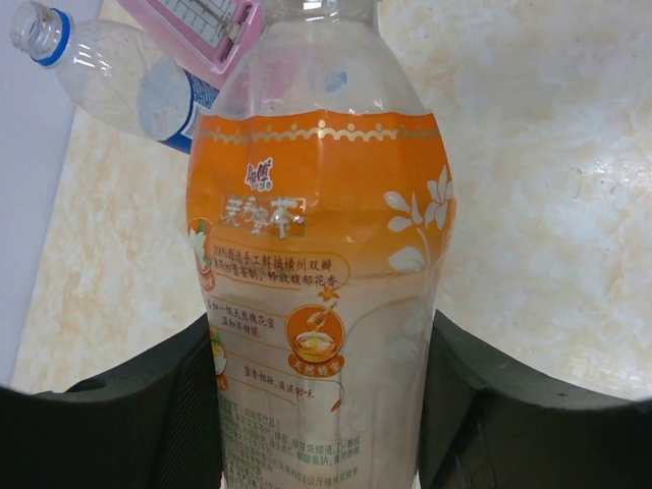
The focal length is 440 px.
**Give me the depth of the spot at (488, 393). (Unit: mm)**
Roughly 74 millimeters.

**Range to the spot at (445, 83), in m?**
Roughly 0.361 meters.

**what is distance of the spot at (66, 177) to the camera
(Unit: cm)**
Roughly 58.2 centimeters.

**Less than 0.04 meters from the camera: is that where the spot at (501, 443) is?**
No.

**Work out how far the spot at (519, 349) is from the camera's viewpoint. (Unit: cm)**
Roughly 30.5 centimeters.

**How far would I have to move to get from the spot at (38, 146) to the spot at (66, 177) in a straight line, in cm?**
Roughly 5.1 centimeters.

